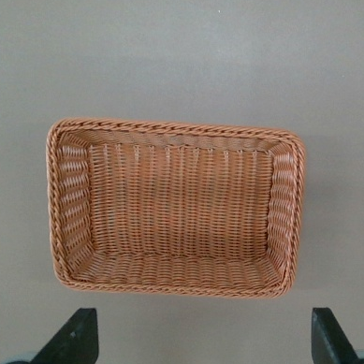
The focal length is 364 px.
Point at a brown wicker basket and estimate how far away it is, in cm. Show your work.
Pixel: (169, 125)
Edges: (48, 202), (300, 215)
Size in the image = √((300 - 48)² + (215 - 202)²) = 252 px
Real size ≈ 33.8 cm
Distance = focal length × real size / size in the image = 364 × 33.8 / 252 = 48.8 cm
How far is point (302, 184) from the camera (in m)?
0.483
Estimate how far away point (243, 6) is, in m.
0.496
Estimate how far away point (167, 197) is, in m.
0.541
